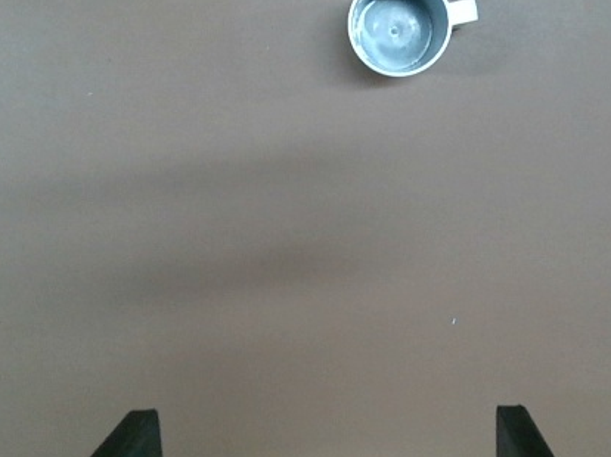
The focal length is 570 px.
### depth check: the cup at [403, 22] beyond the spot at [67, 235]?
No.

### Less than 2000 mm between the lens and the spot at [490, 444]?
Yes.

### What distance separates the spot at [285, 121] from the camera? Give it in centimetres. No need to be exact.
57 cm.

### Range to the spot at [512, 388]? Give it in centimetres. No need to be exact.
62 cm.

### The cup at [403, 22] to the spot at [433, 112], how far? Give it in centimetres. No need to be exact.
9 cm.

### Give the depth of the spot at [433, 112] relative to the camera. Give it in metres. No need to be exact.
0.55 m.

